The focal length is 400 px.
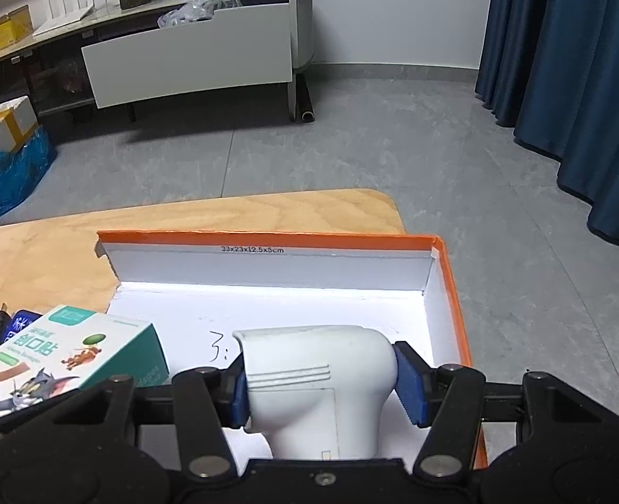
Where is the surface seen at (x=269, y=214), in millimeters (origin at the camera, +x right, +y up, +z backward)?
(-33, 31, -326)

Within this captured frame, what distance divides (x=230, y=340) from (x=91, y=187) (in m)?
1.045

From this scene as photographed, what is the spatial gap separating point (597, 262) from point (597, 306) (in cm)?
14.9

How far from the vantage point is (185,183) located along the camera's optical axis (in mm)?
1032

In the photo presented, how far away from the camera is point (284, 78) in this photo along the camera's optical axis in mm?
1030

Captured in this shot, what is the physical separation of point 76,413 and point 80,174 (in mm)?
1278

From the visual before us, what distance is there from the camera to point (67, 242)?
1.025ft

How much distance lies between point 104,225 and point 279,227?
0.163 metres

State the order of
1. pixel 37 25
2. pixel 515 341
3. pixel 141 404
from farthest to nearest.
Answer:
pixel 37 25 > pixel 515 341 > pixel 141 404

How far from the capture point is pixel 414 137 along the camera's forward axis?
117.7 cm

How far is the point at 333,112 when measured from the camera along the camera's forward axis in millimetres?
1291

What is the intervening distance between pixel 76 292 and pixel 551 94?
1.271 metres

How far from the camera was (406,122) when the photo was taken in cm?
124.9

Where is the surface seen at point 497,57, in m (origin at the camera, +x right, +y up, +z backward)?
(0.670, 0.707, -1.188)

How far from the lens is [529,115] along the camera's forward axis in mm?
1072

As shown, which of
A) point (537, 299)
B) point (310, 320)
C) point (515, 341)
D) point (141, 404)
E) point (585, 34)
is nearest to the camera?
point (141, 404)

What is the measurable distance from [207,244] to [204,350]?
6.5cm

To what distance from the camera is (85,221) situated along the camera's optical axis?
33.1 cm

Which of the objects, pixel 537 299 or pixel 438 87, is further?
pixel 438 87

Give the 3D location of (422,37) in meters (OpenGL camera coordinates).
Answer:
(0.440, 0.856, -1.368)

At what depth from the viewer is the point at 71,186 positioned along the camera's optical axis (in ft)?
3.484

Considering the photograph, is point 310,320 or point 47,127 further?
point 47,127
